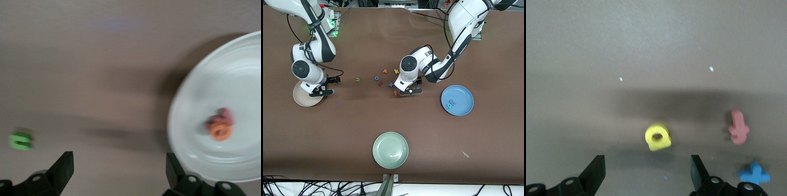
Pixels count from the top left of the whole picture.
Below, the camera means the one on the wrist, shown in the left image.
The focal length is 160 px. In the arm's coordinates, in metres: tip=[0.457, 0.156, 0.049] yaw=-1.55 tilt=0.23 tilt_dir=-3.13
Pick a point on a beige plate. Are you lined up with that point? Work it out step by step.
Beige plate: pixel (228, 163)
Spot straight below the gripper: (123, 127)
Error right in the picture ≈ 0.153 m
Error up in the picture ≈ -0.056 m
Picture right, in the arm's axes = (cos(yaw), sin(yaw)) = (cos(-1.55), sin(-1.55)) = (0.021, -1.000)
Picture up, in the arm's axes = (-sin(yaw), cos(yaw)) = (1.000, 0.021)
Move = error right × picture right + error up × picture up = 0.153 × (0.021, -1.000) + (-0.056) × (1.000, 0.021) = (-0.053, -0.154) m
Target = tip + move = (0.457, 0.156) + (-0.053, -0.154) = (0.404, 0.002) m
Length of the move = √((-0.053)² + (-0.154)²) = 0.163 m
Lined up (within 0.02 m)? 0.163 ≥ 0.02, so no
